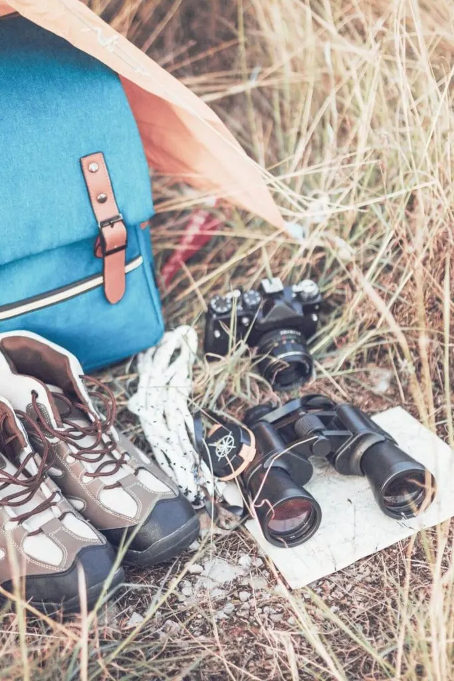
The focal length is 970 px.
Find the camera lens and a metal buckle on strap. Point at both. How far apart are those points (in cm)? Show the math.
Camera lens: pixel (284, 359), depth ≈ 103.3 cm
Metal buckle on strap: pixel (103, 235), depth ≈ 97.9 cm
Difference across the image ≈ 22.4 cm
Depth difference = 103.3 - 97.9 = 5.4 cm
Straight-line distance = √(difference across the image² + depth difference²) = √(22.4² + 5.4²) = 23.0 cm
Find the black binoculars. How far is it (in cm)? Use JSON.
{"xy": [339, 449], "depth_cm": 95.4}
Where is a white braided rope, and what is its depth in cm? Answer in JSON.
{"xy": [171, 412], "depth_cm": 101.9}
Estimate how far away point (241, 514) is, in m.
0.955
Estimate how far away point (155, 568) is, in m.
0.910
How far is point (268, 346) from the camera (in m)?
1.065
